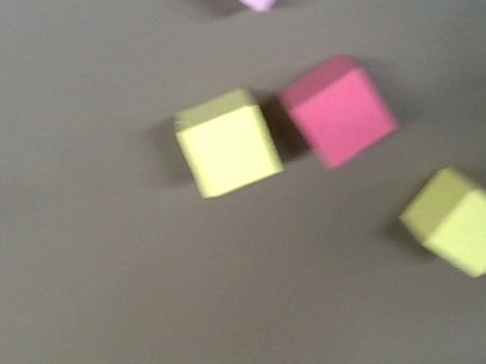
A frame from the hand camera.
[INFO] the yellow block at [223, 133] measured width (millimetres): 66
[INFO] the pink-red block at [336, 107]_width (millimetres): 66
